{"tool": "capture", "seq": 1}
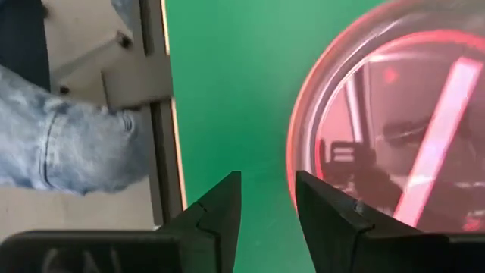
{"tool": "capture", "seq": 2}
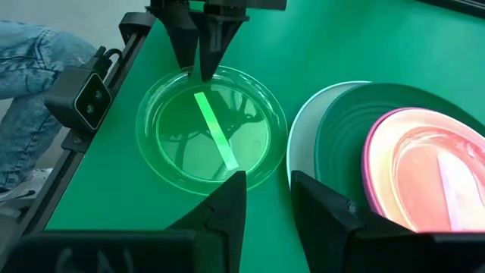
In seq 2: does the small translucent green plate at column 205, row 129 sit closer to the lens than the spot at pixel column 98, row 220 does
nope
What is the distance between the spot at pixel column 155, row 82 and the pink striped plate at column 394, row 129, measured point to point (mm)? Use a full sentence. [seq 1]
The distance from the spot at pixel column 155, row 82 to the pink striped plate at column 394, row 129 is 145 mm.
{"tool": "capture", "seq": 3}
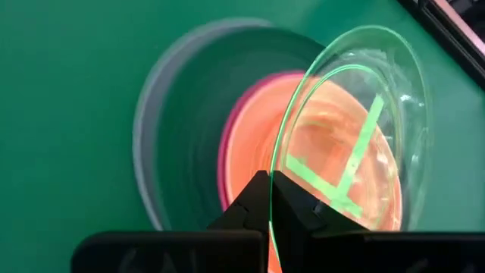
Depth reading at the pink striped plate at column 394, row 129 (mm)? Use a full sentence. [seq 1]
The distance between the lens and the pink striped plate at column 394, row 129 is 139 mm.
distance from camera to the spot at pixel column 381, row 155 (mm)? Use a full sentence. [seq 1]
Looking through the camera, the spot at pixel column 381, row 155 is about 141 mm away.
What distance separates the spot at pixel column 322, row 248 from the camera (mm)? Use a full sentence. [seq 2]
Looking through the camera, the spot at pixel column 322, row 248 is about 74 mm away.
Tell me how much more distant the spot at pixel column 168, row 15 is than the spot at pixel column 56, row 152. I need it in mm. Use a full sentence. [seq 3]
Compared with the spot at pixel column 56, row 152, the spot at pixel column 168, row 15 is farther from the lens by 69 mm.
